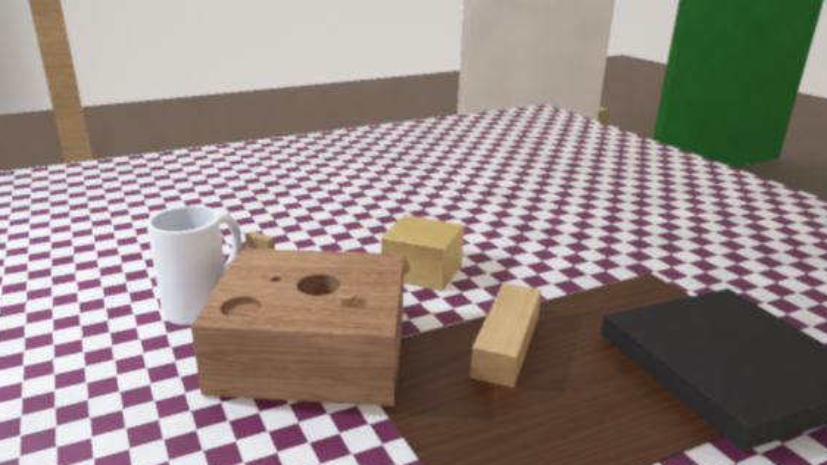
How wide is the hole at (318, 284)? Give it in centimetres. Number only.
3.7

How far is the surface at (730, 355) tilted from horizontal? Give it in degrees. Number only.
0

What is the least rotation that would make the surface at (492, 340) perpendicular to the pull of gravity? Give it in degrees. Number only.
0

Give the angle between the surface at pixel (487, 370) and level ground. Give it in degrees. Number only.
90

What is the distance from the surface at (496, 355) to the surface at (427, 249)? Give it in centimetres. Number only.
17.2

